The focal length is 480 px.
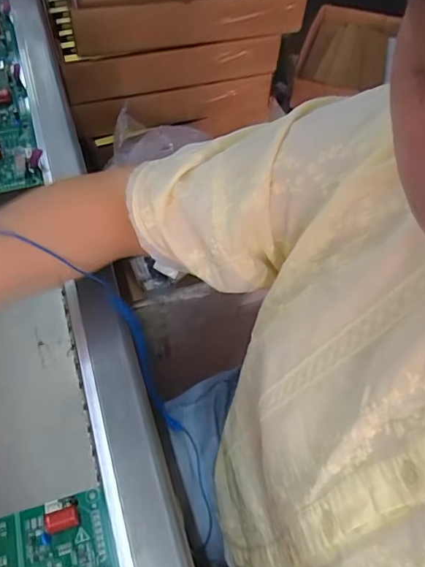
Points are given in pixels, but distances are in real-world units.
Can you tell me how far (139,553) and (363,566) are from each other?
0.15 m

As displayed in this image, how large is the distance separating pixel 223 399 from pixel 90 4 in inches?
22.64

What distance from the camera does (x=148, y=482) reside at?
0.37 metres

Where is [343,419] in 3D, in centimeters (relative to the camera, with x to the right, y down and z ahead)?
(7.4, 7.7, 28.0)

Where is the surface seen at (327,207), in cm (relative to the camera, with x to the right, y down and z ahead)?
(6.5, -4.3, 27.6)

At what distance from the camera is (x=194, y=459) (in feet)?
1.71

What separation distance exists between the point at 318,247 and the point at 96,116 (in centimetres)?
61.9

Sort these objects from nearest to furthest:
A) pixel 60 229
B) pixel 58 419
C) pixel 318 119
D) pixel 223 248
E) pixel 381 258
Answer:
1. pixel 381 258
2. pixel 318 119
3. pixel 223 248
4. pixel 60 229
5. pixel 58 419

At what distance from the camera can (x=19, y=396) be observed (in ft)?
1.66

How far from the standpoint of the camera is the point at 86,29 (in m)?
0.67

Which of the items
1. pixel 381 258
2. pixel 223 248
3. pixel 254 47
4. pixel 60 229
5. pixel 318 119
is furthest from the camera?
pixel 254 47

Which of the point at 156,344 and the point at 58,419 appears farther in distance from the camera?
the point at 156,344

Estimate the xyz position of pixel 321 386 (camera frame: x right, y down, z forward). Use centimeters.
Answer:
(6.6, 6.2, 29.6)

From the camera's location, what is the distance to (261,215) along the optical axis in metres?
0.31

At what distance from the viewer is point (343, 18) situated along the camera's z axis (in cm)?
123.9

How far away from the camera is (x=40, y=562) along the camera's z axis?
338 mm

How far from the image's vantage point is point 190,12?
2.275ft

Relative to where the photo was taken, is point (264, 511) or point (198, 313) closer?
point (264, 511)

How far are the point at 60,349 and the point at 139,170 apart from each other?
0.806ft

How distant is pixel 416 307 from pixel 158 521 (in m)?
0.24

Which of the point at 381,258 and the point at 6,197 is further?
the point at 6,197

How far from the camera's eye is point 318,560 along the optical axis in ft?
0.96

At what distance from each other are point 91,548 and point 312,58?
3.736ft
